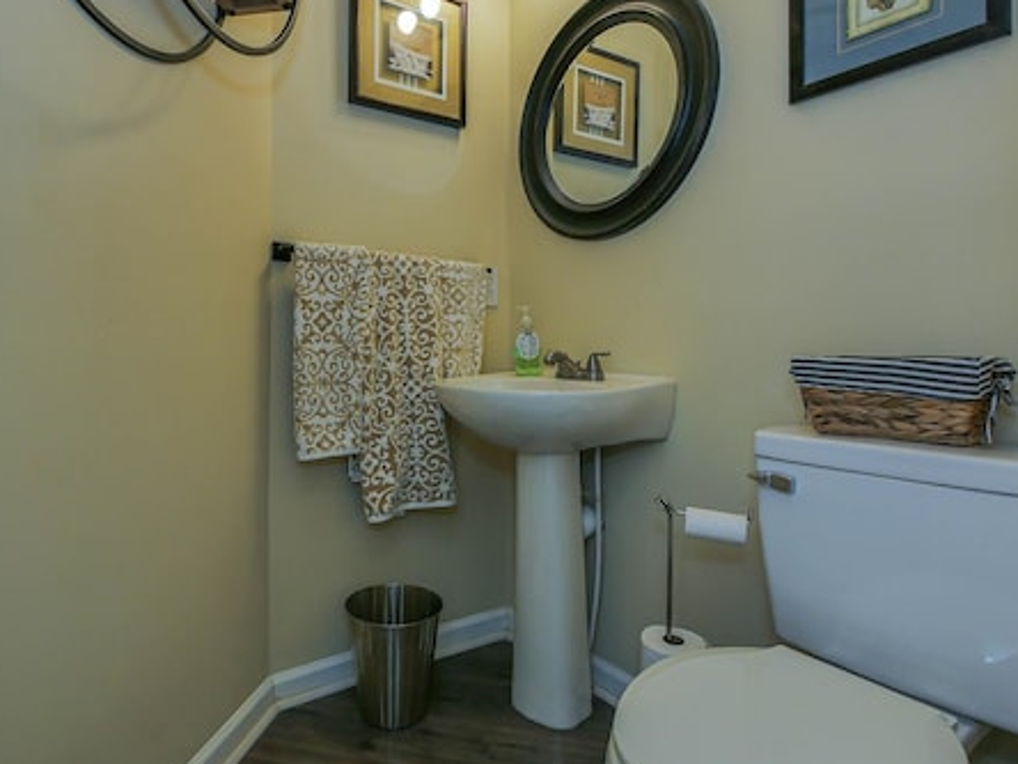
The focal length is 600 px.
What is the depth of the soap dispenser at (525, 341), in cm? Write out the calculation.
Edge pixels: (523, 306), (528, 376)
Real size ≈ 20.0 cm
Size in pixels = √((528 − 523)² + (376 − 306)²) = 70 px
Distance = focal length × real size / size in pixels = 600 × 20.0 / 70 = 171.4 cm
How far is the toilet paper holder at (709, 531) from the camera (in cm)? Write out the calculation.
Edge pixels: (664, 497), (671, 646)
Real size ≈ 30.2 cm
Size in pixels = √((671 − 664)² + (646 − 497)²) = 149 px
Distance = focal length × real size / size in pixels = 600 × 30.2 / 149 = 121.6 cm
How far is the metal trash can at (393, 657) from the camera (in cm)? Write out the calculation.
Edge pixels: (393, 582), (393, 731)
Real size ≈ 35.8 cm
Size in pixels = 731 − 582 = 149 px
Distance = focal length × real size / size in pixels = 600 × 35.8 / 149 = 144.2 cm
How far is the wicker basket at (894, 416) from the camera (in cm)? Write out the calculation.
Edge pixels: (804, 409), (986, 425)
Real size ≈ 28.2 cm
Size in pixels = √((986 − 804)² + (425 − 409)²) = 183 px
Distance = focal length × real size / size in pixels = 600 × 28.2 / 183 = 92.5 cm
